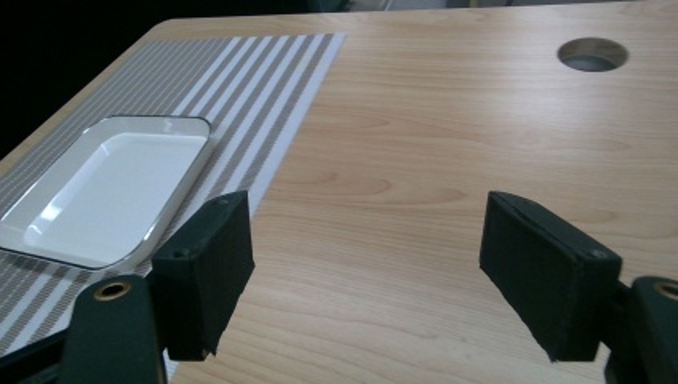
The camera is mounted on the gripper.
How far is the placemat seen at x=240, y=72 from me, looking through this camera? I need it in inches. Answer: About 14.9 in.
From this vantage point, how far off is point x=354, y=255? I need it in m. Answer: It's 0.219 m away.
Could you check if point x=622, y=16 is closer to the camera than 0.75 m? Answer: Yes
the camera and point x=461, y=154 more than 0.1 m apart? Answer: Yes
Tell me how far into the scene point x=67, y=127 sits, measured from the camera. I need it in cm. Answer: Looks like 38.4 cm.
